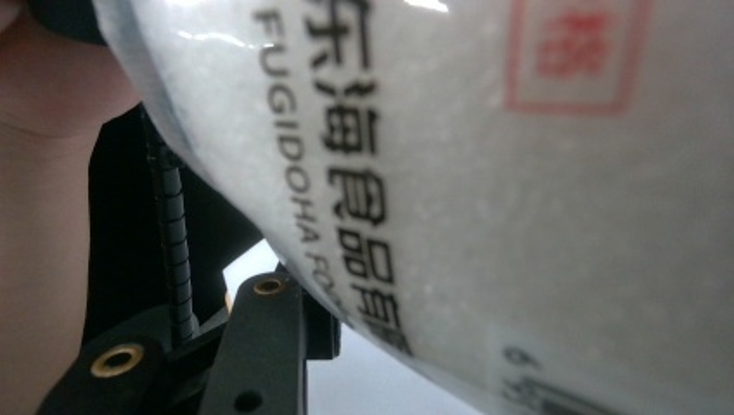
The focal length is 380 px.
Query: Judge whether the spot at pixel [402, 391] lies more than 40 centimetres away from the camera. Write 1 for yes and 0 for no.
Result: 0
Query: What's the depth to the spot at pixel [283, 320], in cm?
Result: 7.7 centimetres
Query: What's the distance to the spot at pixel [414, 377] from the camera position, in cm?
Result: 23.0 centimetres
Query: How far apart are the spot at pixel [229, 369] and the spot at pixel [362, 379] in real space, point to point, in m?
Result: 0.202 metres
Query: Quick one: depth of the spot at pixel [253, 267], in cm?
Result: 39.0 centimetres
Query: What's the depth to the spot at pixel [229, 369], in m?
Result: 0.064 metres
